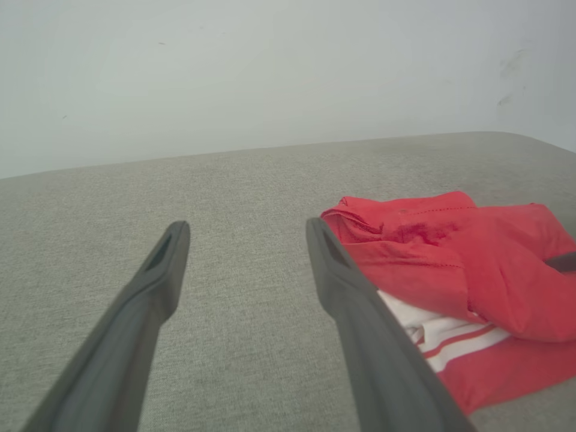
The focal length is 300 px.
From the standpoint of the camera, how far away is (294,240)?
0.942 feet

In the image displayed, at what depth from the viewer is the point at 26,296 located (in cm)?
21.6

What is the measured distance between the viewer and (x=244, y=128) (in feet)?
2.119

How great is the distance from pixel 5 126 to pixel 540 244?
2.709ft

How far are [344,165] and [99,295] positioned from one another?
339mm

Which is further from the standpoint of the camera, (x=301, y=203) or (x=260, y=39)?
(x=260, y=39)

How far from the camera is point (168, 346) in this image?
0.648 ft

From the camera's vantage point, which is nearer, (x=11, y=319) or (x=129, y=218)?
(x=11, y=319)

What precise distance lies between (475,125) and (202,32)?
29.20 inches

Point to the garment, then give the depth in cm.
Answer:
(479, 269), 20.2 cm

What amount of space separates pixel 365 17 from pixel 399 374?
0.707m

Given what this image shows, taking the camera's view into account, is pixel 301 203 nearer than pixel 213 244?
No

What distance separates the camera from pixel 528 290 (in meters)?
0.206

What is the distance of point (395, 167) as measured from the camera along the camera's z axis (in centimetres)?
42.8

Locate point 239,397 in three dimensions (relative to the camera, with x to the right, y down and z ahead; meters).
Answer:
(-0.030, 0.112, 0.181)

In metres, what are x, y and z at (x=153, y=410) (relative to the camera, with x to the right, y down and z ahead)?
(-0.080, 0.117, 0.169)

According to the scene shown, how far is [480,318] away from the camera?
199mm

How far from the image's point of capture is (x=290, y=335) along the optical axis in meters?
0.213
